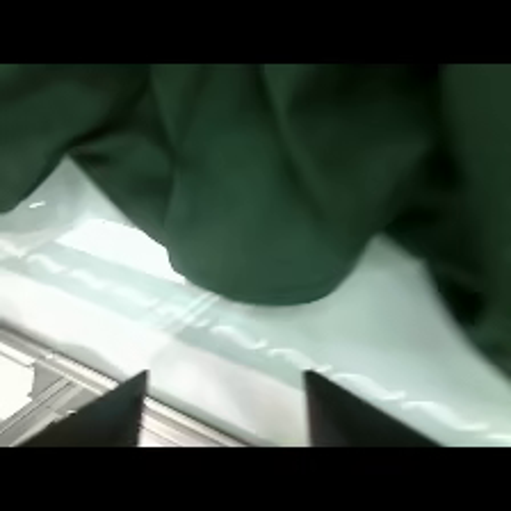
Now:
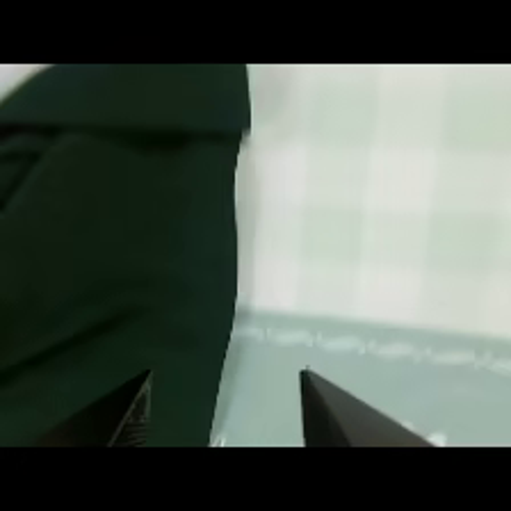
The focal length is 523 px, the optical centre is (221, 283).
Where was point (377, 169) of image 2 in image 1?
out of view
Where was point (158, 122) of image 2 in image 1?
out of view
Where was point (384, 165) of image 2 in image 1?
out of view
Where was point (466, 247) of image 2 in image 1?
out of view
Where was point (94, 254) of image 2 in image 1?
out of view
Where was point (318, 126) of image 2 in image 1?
out of view
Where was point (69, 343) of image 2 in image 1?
out of view
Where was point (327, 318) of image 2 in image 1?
out of view
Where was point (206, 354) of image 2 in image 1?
out of view
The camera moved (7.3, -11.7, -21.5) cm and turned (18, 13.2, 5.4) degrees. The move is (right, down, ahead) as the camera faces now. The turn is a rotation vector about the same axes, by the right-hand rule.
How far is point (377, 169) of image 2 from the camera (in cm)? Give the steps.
Same point in image 1: out of view, so can't triangulate
Depth ≈ 33.4 cm
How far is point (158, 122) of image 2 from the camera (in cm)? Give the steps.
Same point in image 1: out of view, so can't triangulate
Depth ≈ 34.3 cm
